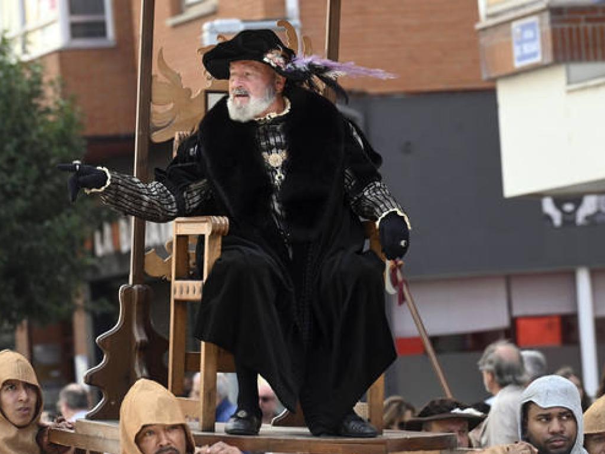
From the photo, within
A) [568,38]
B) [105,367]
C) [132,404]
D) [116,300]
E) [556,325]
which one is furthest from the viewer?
[116,300]

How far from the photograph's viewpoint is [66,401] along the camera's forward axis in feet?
85.1

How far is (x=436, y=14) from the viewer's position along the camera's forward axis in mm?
41028

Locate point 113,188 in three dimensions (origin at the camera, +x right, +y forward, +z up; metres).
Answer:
(-0.70, 14.48, 0.14)

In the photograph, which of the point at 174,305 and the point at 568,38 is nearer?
the point at 174,305

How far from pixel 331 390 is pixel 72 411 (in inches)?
450

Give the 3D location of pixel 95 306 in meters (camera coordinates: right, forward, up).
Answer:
(-2.34, 44.63, -0.90)

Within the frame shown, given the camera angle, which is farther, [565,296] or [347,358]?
[565,296]

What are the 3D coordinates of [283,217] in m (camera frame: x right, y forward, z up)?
(-0.07, 14.79, 0.03)

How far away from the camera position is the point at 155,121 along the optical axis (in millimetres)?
16870

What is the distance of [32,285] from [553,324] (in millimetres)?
5831

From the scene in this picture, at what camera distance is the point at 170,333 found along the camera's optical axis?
15.4 m

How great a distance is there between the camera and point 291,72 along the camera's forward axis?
14.9 metres

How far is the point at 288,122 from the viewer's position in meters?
14.9

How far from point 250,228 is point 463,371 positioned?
25766 millimetres

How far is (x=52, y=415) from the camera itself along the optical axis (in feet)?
97.1

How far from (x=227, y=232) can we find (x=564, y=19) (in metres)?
14.1

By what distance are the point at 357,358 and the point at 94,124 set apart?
3220cm

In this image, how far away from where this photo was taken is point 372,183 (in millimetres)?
14850

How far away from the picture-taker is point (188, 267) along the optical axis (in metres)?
15.4

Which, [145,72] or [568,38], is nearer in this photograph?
[145,72]

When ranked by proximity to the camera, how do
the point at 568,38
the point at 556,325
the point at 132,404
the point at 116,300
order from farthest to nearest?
the point at 116,300 > the point at 556,325 > the point at 568,38 > the point at 132,404

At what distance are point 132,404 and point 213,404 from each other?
3.96 feet
